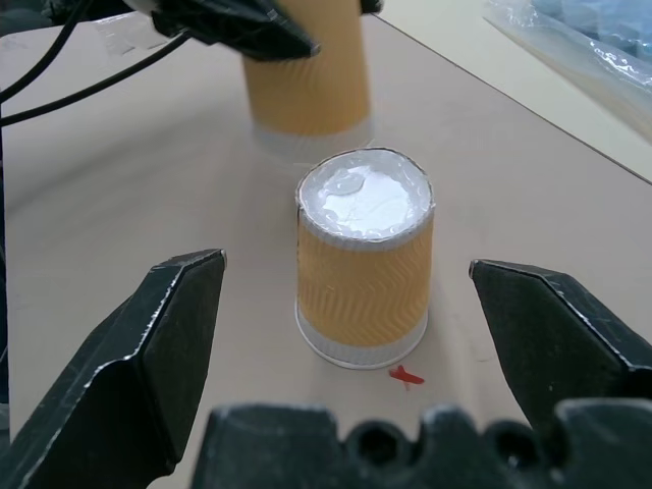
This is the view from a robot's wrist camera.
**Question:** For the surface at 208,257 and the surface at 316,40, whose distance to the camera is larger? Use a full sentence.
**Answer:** Of the pair the surface at 208,257 and the surface at 316,40, the one farther out is the surface at 316,40.

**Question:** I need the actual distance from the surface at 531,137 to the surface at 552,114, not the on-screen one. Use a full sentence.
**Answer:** Measured in 3D, the distance from the surface at 531,137 to the surface at 552,114 is 0.039 meters.

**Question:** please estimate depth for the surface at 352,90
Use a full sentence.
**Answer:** Looking through the camera, the surface at 352,90 is about 0.191 meters away.

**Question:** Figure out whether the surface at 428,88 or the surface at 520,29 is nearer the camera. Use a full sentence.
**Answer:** Comparing the surface at 520,29 with the surface at 428,88, the nearer to the camera is the surface at 428,88.

